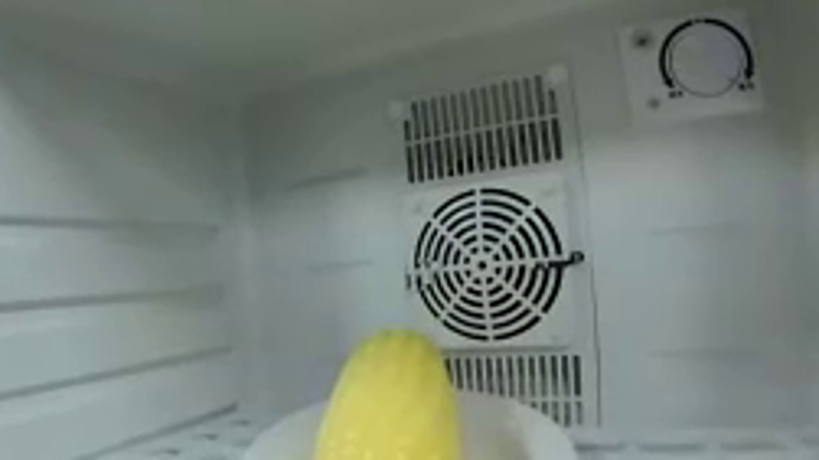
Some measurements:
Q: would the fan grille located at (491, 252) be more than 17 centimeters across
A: No.
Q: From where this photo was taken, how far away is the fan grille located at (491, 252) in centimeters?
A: About 25.4 centimeters.
